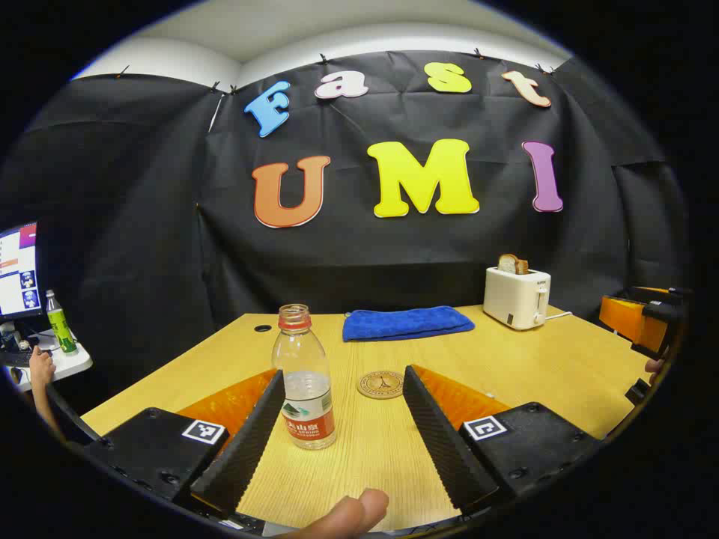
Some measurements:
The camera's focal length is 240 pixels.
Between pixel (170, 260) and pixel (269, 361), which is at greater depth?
Pixel (170, 260)
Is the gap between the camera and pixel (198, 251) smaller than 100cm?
Yes
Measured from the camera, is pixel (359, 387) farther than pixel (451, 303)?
No
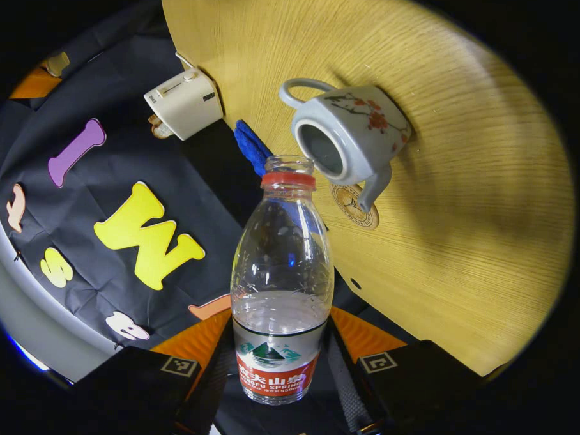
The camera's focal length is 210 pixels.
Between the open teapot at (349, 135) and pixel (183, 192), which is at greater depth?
Pixel (183, 192)
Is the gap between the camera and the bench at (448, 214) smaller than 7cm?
No
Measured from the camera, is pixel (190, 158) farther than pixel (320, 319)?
Yes
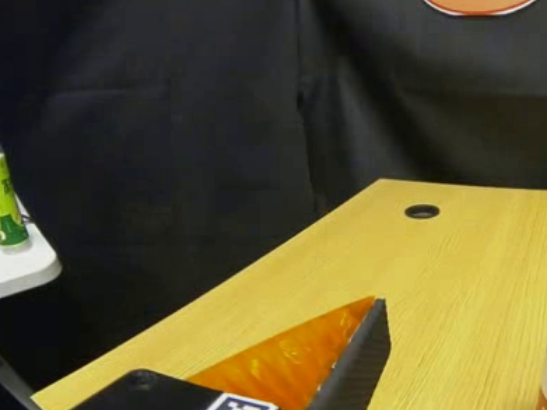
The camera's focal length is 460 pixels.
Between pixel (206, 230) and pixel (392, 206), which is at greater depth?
Pixel (206, 230)
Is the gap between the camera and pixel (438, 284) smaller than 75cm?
Yes
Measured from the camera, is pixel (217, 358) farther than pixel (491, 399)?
Yes
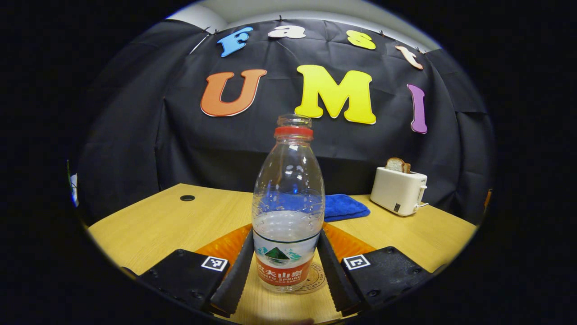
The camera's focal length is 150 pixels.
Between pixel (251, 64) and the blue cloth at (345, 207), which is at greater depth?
Pixel (251, 64)
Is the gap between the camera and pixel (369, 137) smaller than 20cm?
No
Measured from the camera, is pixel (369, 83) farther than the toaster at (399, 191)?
Yes
